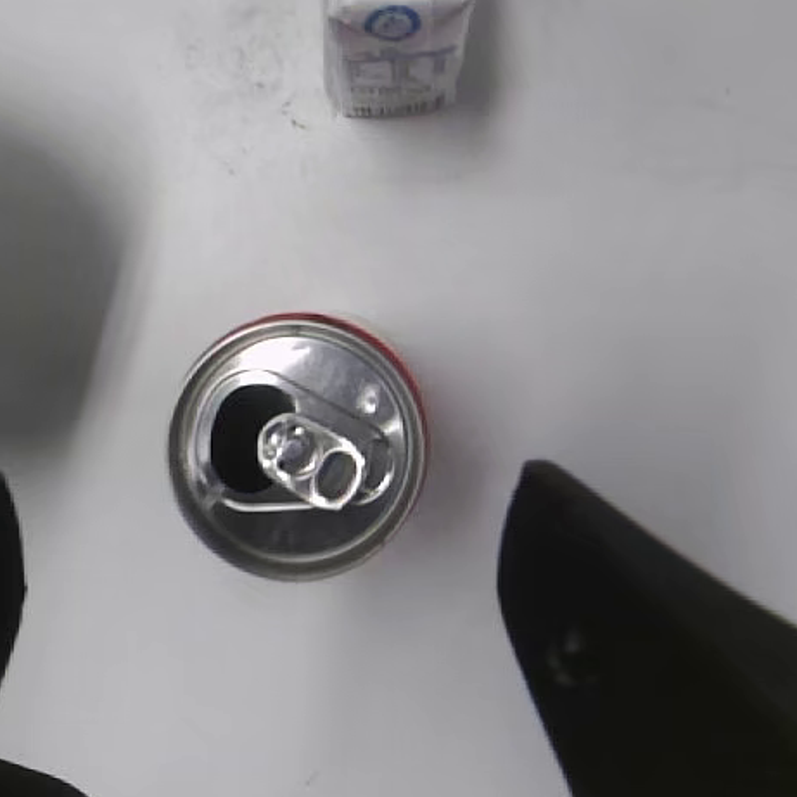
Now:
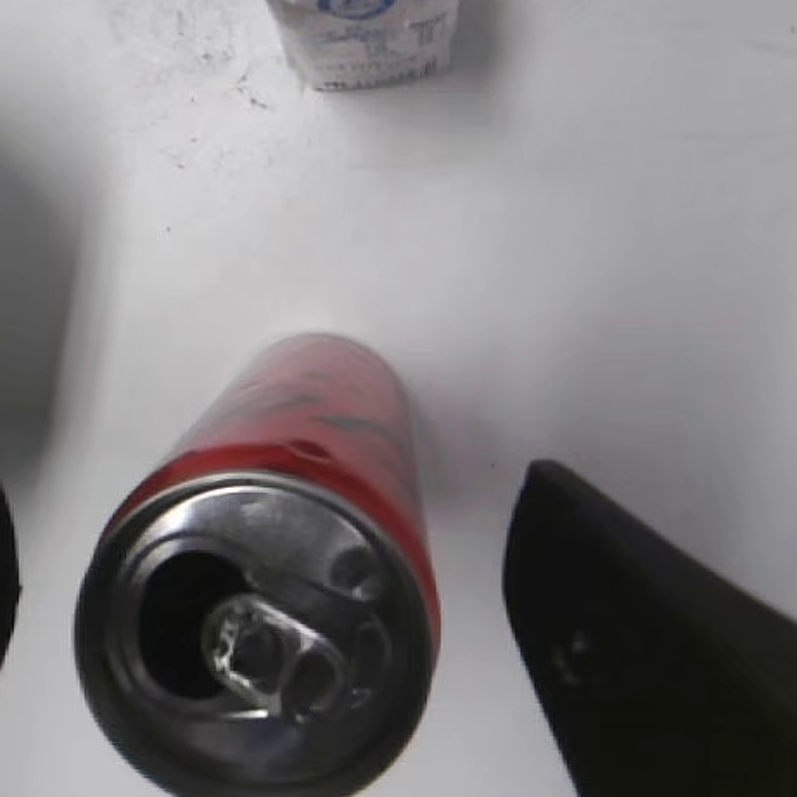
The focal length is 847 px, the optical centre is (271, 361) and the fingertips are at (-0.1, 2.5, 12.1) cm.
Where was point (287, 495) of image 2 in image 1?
[326, 344]
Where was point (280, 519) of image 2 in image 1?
[321, 361]
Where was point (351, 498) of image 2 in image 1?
[376, 348]
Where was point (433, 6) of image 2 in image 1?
[447, 36]
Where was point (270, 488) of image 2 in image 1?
[314, 338]
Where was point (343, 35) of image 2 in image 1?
[377, 56]
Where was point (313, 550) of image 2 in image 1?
[343, 385]
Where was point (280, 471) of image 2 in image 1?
[323, 322]
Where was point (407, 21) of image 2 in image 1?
[427, 47]
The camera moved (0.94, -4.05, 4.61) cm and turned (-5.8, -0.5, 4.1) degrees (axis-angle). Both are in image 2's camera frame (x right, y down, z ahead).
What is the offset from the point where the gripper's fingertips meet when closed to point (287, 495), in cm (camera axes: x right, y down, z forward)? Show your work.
Same point in image 1: (326, 344)
Lens distortion: small
With the camera's turn undone = (326, 344) rotated by (5.8, 0.5, -4.1) degrees = (329, 254)
Disparity in y = 254 − 495 = -241 px
Pixels from centre = 254 − 361 = -107 px
Depth = (focal length × move down − pixels from centre × move ahead) / disparity = (847 × (-4.05) − (-107) × 4.61) / (-241) = (-3430.35 − (-493.27)) / (-241) = -2937.08 / (-241) = 12.2 cm
Right of the camera = (x − centre x) × depth / focal length = (287 − 271) × 12.2 / 847 = 0.2 cm
Down from the camera = (y − centre y) × depth / focal length = (495 − 361) × 12.2 / 847 = 1.9 cm
From the fingertips = (right, down, depth) − fingertips = (0.2, 1.9, 12.2) − (-0.1, 2.5, 12.1) = (0.3, -0.6, 0.1) cm
If I closed now, would that point be between the fingertips? yes
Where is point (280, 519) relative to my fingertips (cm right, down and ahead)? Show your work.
Same point in image 1: (321, 361)
Lens distortion: small
With the camera's turn undone = (321, 361) rotated by (5.8, 0.5, -4.1) degrees = (325, 271)
Disparity in y = 271 − 519 = -248 px
Pixels from centre = 271 − 361 = -90 px
Depth = (focal length × move down − pixels from centre × move ahead) / disparity = (847 × (-4.05) − (-90) × 4.61) / (-248) = (-3430.35 − (-414.9)) / (-248) = -3015.45 / (-248) = 12.2 cm
Right of the camera = (x − centre x) × depth / focal length = (280 − 271) × 12.2 / 847 = 0.1 cm
Down from the camera = (y − centre y) × depth / focal length = (519 − 361) × 12.2 / 847 = 2.3 cm
From the fingertips = (right, down, depth) − fingertips = (0.1, 2.3, 12.2) − (-0.1, 2.5, 12.1) = (0.2, -0.2, 0.1) cm
If I closed now, would that point be between the fingertips? yes
